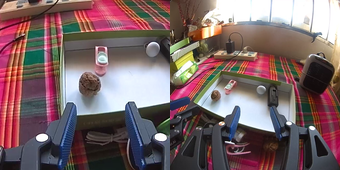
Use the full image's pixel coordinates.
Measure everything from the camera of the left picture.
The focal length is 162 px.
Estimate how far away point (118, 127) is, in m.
0.173
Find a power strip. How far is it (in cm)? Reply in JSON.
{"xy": [47, 5], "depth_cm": 36.7}
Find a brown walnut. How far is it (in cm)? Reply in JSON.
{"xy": [89, 84], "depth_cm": 18.6}
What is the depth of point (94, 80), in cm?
19.0
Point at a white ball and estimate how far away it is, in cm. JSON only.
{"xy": [153, 50], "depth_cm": 25.7}
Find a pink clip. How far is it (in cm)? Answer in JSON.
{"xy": [101, 60], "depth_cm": 22.4}
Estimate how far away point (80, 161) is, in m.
0.145
